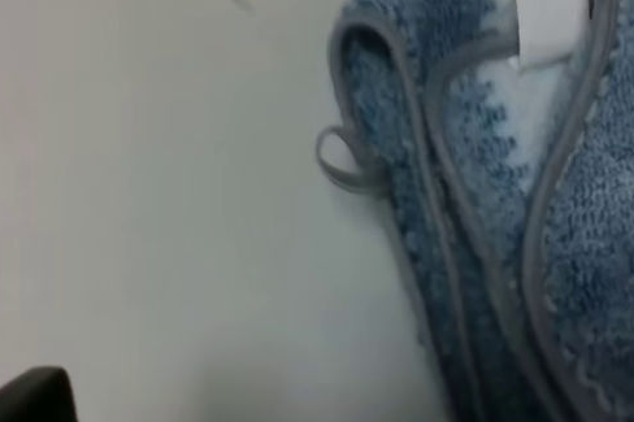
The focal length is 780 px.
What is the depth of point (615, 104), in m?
0.23
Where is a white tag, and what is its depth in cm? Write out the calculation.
Pixel: (547, 11)
Endpoints: (517, 13), (588, 7)
Apparent size = √((588 − 517)² + (13 − 7)²) = 71 px
True size ≈ 2.0 cm
Depth = focal length × true size ÷ apparent size = 780 × 2.0 ÷ 71 = 22.0 cm
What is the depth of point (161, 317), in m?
0.23
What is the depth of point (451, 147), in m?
0.22
